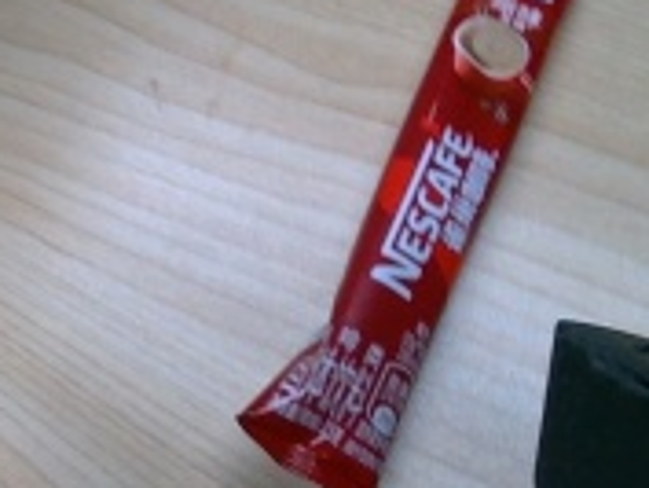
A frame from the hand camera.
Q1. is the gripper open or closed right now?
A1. can't tell from this view

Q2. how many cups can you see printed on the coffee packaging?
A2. there's one cup printed on it.

Q3. For the log: distance between the red Nescafe stick sachet at (427, 218) and the spot at (20, 277)?
A3. Close to 8.4cm.

Q4. Which is at a greater distance from the camera, the spot at (20, 277) or the spot at (291, 31)?
A4. The spot at (291, 31), it's more distant.

Q5. Nearer to camera: the spot at (372, 97), or the spot at (504, 423)?
A5. The nearer one is the spot at (504, 423).

Q6. How far back from the lens is the red Nescafe stick sachet at (427, 218)?
A6. Maybe 16.1cm.

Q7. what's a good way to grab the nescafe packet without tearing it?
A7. gently, across its narrow middle

